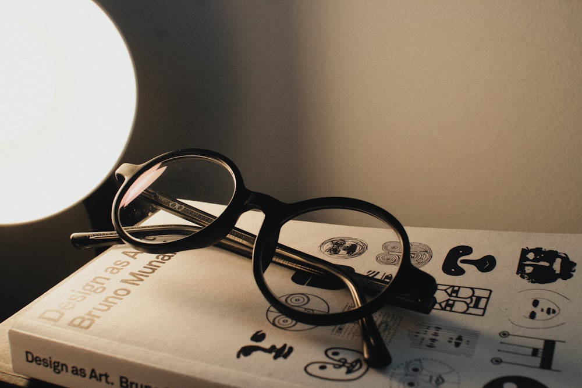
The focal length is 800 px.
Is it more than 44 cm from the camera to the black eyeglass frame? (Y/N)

N

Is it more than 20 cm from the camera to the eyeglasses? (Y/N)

Y

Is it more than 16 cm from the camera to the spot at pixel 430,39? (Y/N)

Y

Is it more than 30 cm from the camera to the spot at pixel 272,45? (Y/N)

Y

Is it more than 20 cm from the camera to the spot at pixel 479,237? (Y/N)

Y

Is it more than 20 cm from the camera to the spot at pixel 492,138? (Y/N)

Y

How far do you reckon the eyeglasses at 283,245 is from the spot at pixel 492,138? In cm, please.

13.2 cm

